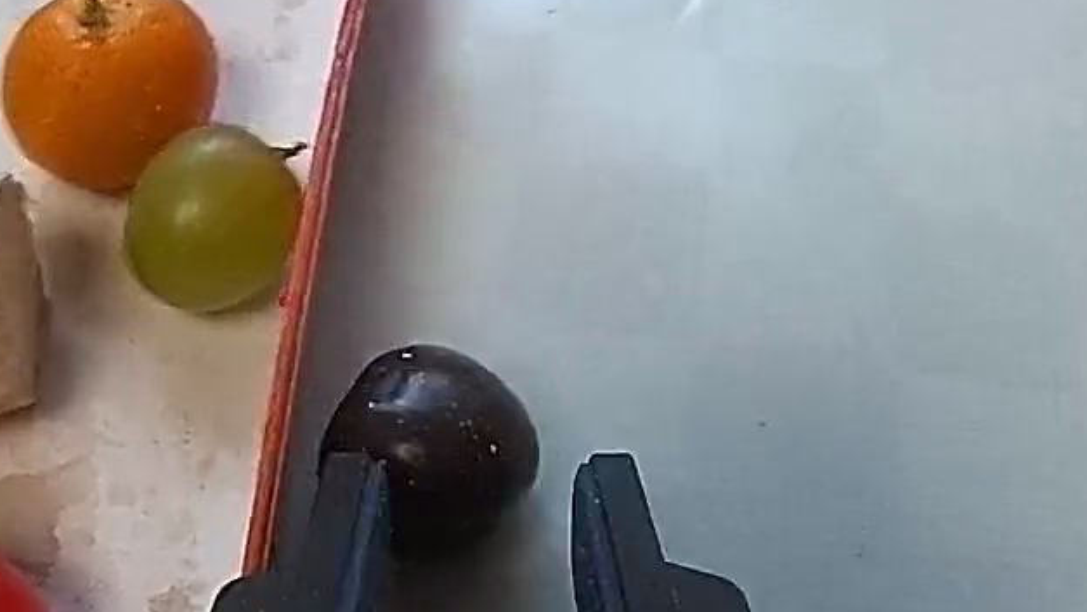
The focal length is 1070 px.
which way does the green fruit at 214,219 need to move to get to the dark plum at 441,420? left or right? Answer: right
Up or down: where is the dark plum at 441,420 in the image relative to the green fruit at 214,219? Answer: down
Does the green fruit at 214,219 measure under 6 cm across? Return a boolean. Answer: true
